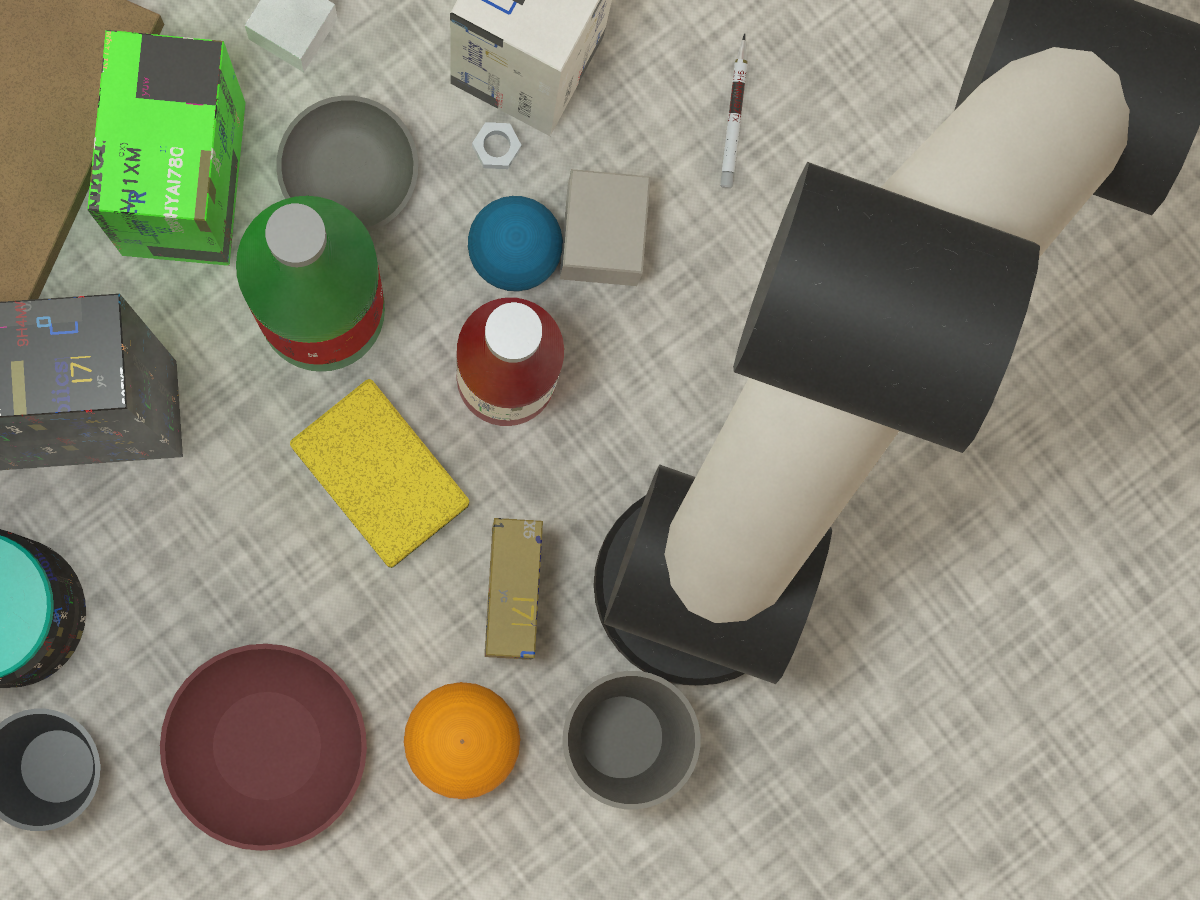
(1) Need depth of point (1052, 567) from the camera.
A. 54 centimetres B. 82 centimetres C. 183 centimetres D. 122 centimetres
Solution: C. 183 centimetres
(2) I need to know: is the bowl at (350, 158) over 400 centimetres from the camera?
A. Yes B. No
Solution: B. No
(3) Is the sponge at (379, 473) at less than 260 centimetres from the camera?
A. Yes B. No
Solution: A. Yes
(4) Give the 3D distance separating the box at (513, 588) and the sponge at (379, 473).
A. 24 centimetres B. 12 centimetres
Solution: B. 12 centimetres
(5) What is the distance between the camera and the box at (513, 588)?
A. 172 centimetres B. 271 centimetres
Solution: A. 172 centimetres
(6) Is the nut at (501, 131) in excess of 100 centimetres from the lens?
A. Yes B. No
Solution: A. Yes
